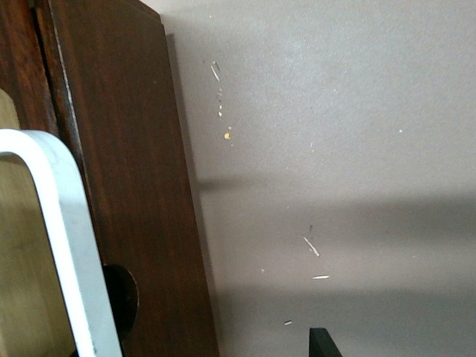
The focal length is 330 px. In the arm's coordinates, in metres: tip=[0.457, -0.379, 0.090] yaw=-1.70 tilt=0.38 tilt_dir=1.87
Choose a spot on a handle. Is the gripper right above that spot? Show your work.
Handle: pixel (49, 159)
Going straight down, the gripper lands at: (263, 261)
Error right in the image ≈ -0.035 m
Error up in the image ≈ 0.090 m
Image right, in the arm's axes = (cos(yaw), sin(yaw)) = (cos(-1.70), sin(-1.70)) = (-0.129, -0.992)
Image up, in the arm's axes = (-sin(yaw), cos(yaw)) = (0.992, -0.129)
Move = error right × image right + error up × image up = -0.035 × (-0.129, -0.992) + 0.090 × (0.992, -0.129) = (0.094, 0.023) m
Target = tip + move = (0.457, -0.379) + (0.094, 0.023) = (0.551, -0.356) m
Length of the move = √(0.094² + 0.023²) = 0.097 m
Lined up (within 0.02 m)? 0.097 ≥ 0.02, so no
